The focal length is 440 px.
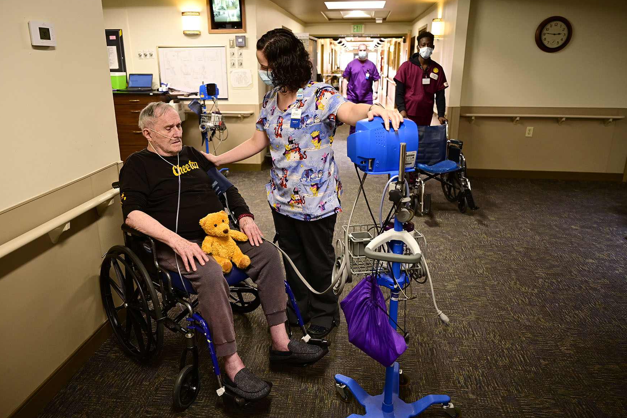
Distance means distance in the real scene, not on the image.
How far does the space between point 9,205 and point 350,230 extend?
2.28 m

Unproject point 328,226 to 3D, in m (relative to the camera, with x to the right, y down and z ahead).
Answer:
(0.07, 0.08, 2.00)

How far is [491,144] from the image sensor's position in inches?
205

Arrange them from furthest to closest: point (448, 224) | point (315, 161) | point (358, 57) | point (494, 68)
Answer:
point (358, 57) > point (494, 68) > point (448, 224) > point (315, 161)

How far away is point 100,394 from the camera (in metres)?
1.79

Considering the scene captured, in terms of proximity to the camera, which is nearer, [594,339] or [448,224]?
[594,339]

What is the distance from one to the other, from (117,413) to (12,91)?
1.25 meters

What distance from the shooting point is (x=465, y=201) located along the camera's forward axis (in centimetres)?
398

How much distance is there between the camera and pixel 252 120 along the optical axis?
17.6 feet

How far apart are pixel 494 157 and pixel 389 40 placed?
7.76 meters

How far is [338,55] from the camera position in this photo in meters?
19.3

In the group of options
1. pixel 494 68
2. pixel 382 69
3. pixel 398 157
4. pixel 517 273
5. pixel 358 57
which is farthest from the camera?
pixel 382 69

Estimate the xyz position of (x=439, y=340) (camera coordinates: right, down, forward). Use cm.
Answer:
(62, 65, 216)

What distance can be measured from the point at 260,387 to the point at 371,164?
0.96m

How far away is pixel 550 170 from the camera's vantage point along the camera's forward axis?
522cm

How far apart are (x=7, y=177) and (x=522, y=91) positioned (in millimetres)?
5051

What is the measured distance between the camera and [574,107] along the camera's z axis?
196 inches

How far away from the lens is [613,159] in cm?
508

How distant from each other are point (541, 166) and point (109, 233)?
16.0ft

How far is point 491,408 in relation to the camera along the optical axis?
173 cm

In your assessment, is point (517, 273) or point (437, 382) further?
point (517, 273)

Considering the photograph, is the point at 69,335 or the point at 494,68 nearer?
the point at 69,335

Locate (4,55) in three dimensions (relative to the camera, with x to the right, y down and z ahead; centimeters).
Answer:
(-106, -53, 151)
